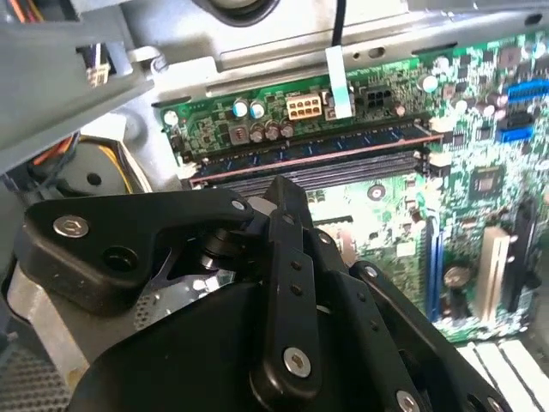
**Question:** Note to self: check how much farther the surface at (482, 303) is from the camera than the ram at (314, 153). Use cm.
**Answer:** 8.1cm

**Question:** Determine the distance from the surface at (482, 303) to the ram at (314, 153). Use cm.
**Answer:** 19.4cm

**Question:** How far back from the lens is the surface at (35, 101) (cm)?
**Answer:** 10.8cm

